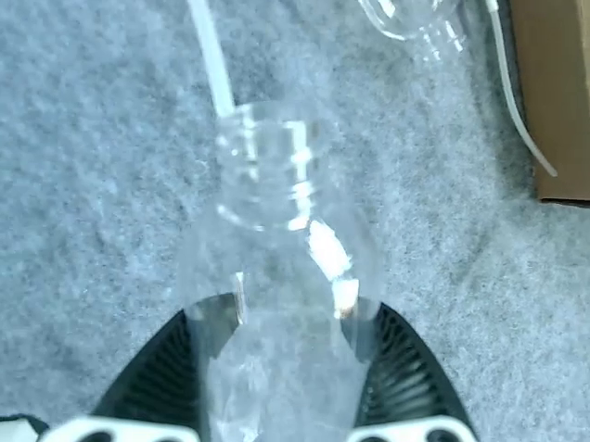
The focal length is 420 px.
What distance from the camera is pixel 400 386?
89 millimetres

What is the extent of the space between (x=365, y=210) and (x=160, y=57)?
0.11m

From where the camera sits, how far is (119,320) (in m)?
0.17

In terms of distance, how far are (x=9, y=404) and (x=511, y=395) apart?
0.24 meters

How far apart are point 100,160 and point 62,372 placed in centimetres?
8.1

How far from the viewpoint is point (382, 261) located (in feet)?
0.67

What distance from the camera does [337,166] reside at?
190mm

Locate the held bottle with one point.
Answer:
(268,183)

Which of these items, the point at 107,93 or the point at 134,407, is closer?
the point at 134,407

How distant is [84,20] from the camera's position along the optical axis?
6.05 inches

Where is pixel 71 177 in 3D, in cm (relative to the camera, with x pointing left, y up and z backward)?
(8.2, 1.6, -15.7)

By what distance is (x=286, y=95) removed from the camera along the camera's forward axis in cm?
18.1

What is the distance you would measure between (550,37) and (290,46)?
5.01 inches

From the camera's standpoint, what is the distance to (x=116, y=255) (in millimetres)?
164

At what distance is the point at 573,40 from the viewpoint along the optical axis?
189 mm

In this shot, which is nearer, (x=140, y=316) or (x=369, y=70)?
(x=140, y=316)

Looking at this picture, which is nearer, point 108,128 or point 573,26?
point 108,128

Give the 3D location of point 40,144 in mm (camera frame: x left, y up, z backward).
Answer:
(91, 28, -153)
